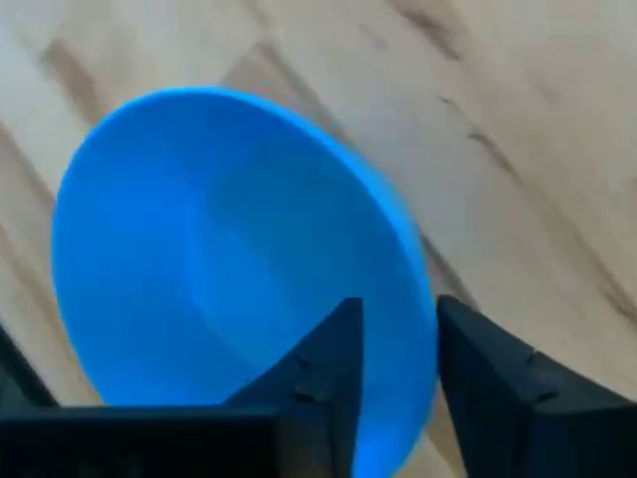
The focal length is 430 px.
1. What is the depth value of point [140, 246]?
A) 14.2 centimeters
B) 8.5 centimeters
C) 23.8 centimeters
A
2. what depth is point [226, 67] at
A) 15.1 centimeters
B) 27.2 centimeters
A
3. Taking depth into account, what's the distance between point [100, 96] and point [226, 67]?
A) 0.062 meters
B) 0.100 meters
A
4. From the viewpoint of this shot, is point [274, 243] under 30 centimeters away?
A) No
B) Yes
B
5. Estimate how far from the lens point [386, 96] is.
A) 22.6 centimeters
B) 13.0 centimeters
B
